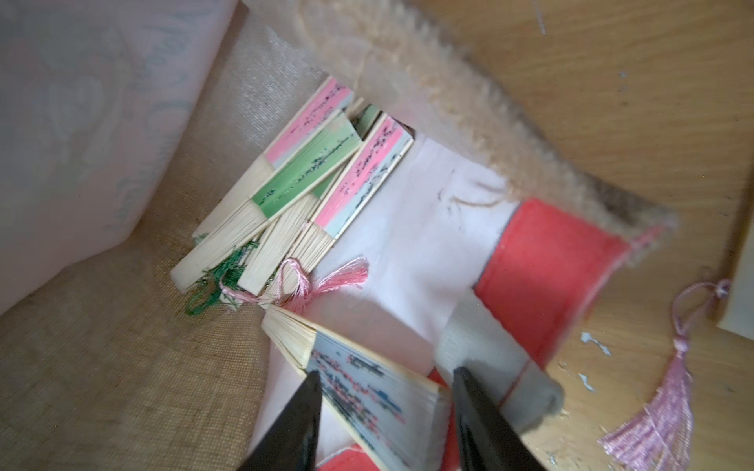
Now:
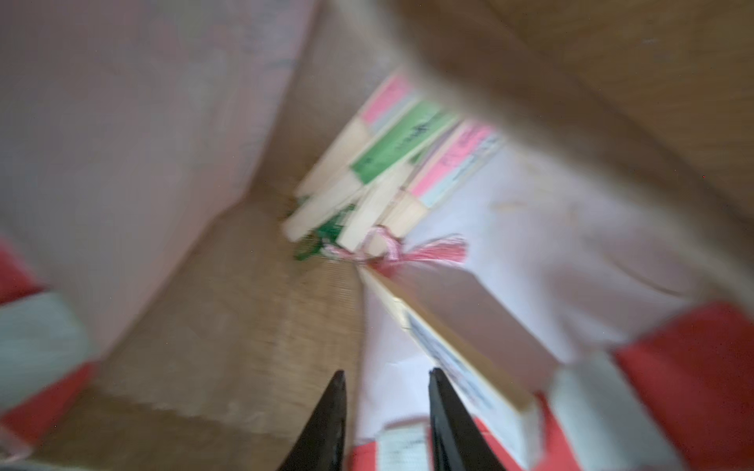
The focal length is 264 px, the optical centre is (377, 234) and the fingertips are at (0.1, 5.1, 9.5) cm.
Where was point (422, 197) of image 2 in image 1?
[327, 227]
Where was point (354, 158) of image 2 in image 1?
[257, 191]
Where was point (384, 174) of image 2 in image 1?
[288, 207]
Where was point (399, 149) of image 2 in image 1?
[302, 181]
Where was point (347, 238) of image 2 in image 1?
[250, 279]
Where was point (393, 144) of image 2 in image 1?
[295, 176]
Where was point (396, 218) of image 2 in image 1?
[304, 251]
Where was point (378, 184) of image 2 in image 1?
[283, 218]
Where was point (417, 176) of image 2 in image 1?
[320, 206]
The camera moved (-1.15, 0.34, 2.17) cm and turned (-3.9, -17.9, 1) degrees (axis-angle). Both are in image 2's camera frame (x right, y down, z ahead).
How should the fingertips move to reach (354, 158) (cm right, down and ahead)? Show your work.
Match in image 1: (257, 191)
Lens distortion: small, but non-square pixels can throw off triangulation
Estimated depth ≈ 22.0 cm
Right of the camera ≈ -1.9 cm
Down from the camera ≈ -5.9 cm
From the fingertips = (right, down, depth) − fingertips = (-1.9, -5.9, 22.0) − (0.1, 5.1, 9.5) = (-2.0, -11.0, 12.5) cm
Is that point where the fingertips would close? no
